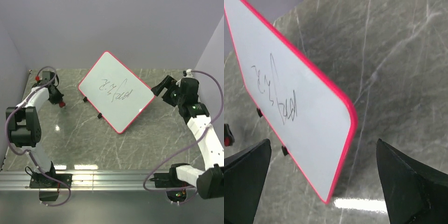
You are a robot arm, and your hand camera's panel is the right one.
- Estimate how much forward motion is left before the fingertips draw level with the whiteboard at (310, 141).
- Roughly 0.096 m ahead of the tips.
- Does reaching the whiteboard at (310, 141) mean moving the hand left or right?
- Looks like left.
